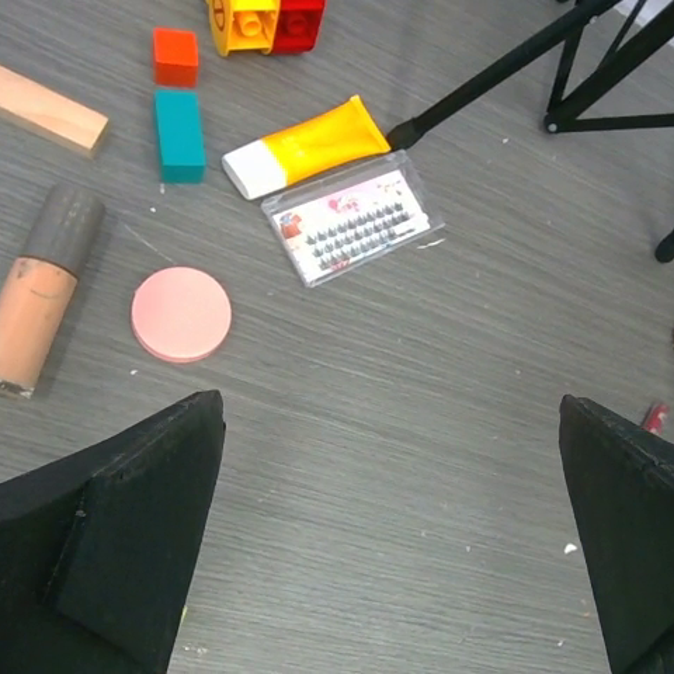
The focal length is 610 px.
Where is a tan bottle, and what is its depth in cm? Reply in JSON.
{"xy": [25, 316], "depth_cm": 30.6}
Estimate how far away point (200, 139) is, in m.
0.37
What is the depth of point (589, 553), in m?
0.13
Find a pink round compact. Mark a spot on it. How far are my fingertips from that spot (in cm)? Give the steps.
Where the fingertips would meet: pixel (390, 413), depth ≈ 14.9 cm
Pink round compact: pixel (179, 305), depth ≈ 34.8 cm
Forward = object depth − fingertip depth = 34.8 − 14.9 = 19.9 cm
Right of the fingertips ≈ -12.4 cm
Down from the fingertips ≈ -3.8 cm
Distance = √(forward² + right² + down²) = √(19.9² + (-12.4)² + (-3.8)²) = 23.8 cm
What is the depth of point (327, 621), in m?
0.36
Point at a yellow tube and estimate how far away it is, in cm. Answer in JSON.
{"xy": [336, 139], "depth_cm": 41.6}
